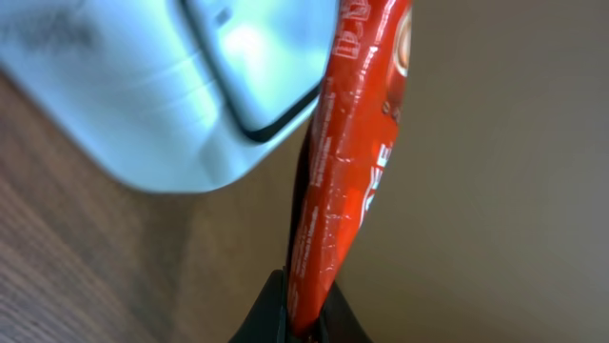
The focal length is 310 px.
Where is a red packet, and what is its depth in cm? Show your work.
Pixel: (356, 118)
Edge pixels: (309, 159), (382, 172)
Size in the image = √((382 - 309)² + (172 - 159)²) = 74 px
True size ≈ 1.6 cm
Depth = focal length × true size / size in the image = 310 × 1.6 / 74 = 6.7 cm
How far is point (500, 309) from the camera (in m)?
0.388
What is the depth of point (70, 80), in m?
0.101
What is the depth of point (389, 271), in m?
0.434
